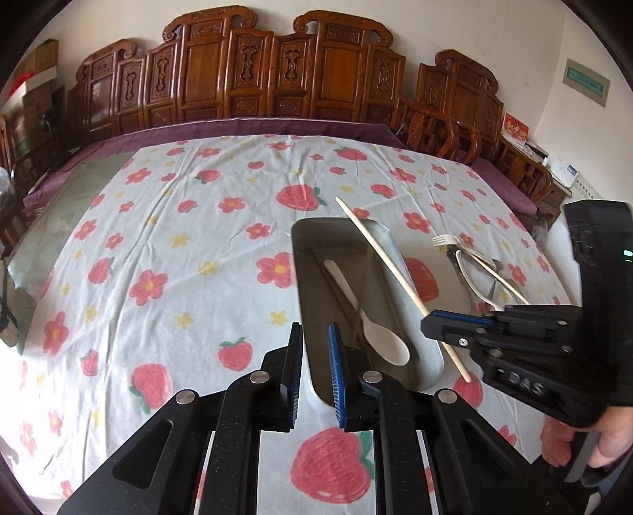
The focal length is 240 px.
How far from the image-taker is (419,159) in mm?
620

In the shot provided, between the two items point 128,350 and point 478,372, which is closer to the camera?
point 128,350

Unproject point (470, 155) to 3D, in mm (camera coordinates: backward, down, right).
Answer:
(-736, -445, 606)

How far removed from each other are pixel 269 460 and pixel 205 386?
9.3 centimetres

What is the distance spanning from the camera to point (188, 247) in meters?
0.303

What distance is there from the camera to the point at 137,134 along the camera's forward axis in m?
0.869

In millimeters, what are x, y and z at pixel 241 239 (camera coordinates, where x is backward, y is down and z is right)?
(-324, -42, -102)

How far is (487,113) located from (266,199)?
164.6 centimetres

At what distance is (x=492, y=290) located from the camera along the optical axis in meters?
0.323

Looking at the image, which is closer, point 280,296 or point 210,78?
point 280,296

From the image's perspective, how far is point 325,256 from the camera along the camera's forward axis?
31.7 cm

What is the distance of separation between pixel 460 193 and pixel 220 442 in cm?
66.5

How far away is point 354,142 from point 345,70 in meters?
0.727

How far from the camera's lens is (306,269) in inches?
11.87

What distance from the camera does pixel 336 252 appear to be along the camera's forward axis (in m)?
0.324

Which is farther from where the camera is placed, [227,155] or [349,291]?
[227,155]

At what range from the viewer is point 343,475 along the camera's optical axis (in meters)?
0.160

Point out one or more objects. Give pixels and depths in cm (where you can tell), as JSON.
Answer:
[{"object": "dark brown chopstick", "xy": [340, 297], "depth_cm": 28.2}, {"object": "pale wooden spoon", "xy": [380, 337], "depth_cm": 24.0}, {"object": "grey metal tray", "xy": [425, 374], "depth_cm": 21.1}, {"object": "light wooden chopstick", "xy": [380, 254]}]
